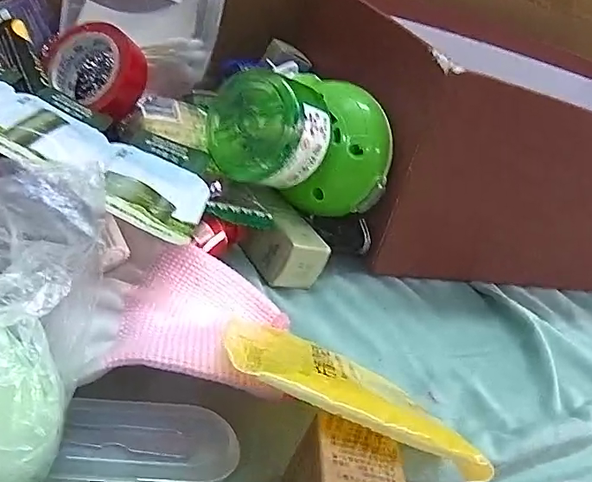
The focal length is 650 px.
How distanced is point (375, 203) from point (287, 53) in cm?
13.0

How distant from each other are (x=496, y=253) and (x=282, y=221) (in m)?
0.115

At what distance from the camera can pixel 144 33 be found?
0.310 metres

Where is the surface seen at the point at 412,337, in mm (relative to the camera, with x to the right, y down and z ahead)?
(50, 40, 269)

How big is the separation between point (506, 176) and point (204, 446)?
0.185 metres

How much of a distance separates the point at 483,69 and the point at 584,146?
18.9cm

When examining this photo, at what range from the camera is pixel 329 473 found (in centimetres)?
14.4

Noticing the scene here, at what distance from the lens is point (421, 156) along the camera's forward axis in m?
0.267

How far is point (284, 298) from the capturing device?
0.265 meters

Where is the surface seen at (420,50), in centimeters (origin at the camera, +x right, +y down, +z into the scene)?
(5.4, -8.4, 26.8)

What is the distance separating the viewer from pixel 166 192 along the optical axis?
0.725 ft

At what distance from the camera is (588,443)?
0.772 feet

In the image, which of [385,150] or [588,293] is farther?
[588,293]

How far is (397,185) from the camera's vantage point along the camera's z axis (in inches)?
10.93

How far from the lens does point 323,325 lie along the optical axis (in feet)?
0.845

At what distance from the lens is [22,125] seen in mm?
199

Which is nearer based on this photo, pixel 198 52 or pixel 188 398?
pixel 188 398

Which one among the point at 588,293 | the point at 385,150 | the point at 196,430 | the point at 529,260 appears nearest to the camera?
the point at 196,430

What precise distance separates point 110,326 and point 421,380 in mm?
123

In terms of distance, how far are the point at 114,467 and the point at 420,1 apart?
0.365 metres

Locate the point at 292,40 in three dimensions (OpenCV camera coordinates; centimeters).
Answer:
(-0.2, -13.5, 41.7)

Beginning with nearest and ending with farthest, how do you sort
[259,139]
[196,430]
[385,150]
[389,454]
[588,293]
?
[389,454]
[196,430]
[259,139]
[385,150]
[588,293]
